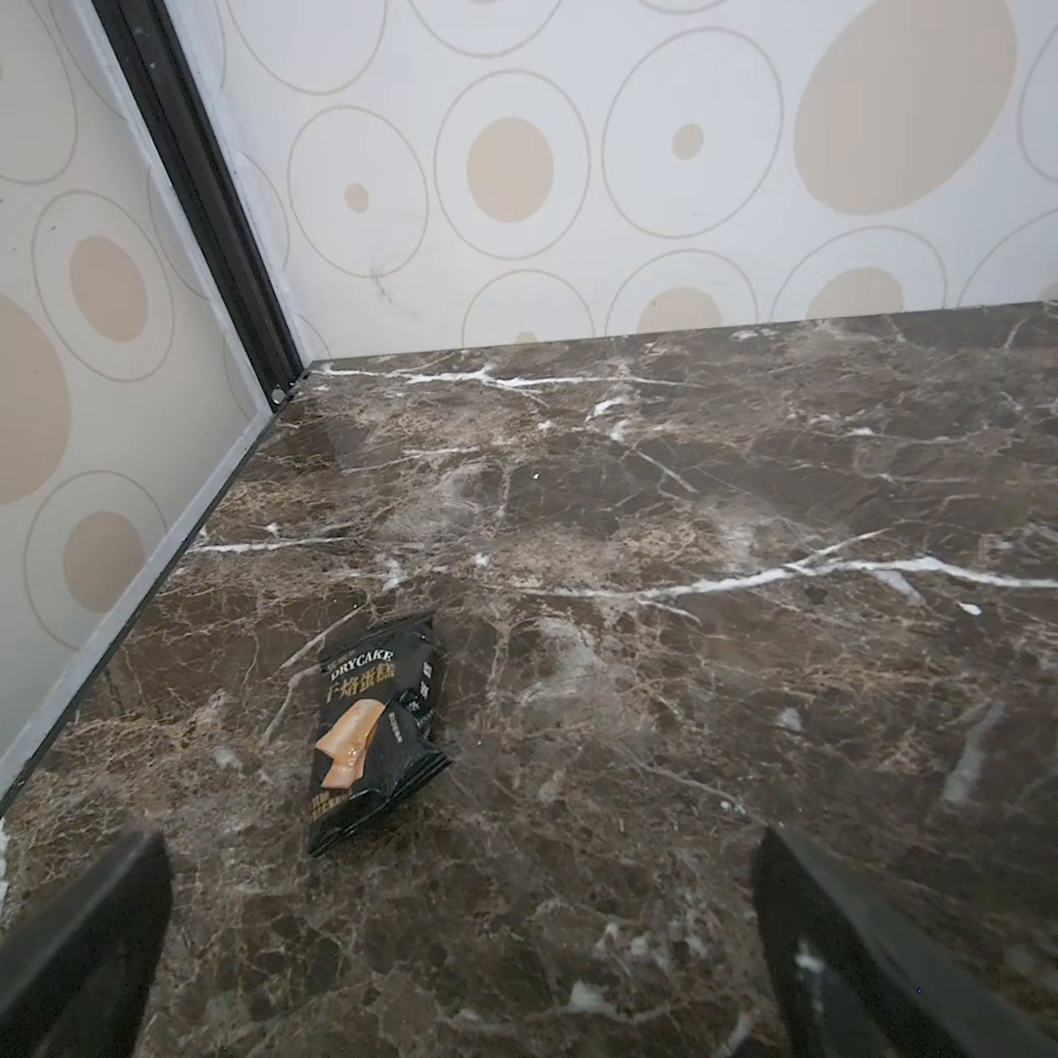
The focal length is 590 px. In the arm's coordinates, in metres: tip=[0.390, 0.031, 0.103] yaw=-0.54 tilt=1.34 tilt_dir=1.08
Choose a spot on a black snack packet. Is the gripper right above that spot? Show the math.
Black snack packet: pixel (372, 733)
Going straight down, the gripper lands at: (527, 1021)
Error right in the picture ≈ -0.044 m
Error up in the picture ≈ 0.070 m
Picture right, in the arm's axes = (cos(yaw), sin(yaw)) = (cos(-0.54), sin(-0.54)) = (0.858, -0.514)
Picture up, in the arm's axes = (-sin(yaw), cos(yaw)) = (0.514, 0.858)
Move = error right × picture right + error up × picture up = -0.044 × (0.858, -0.514) + 0.070 × (0.514, 0.858) = (-0.002, 0.083) m
Goal = tip + move = (0.390, 0.031) + (-0.002, 0.083) = (0.388, 0.114) m
Length of the move = √((-0.002)² + 0.083²) = 0.083 m
Lined up (within 0.02 m)? 0.083 ≥ 0.02, so no
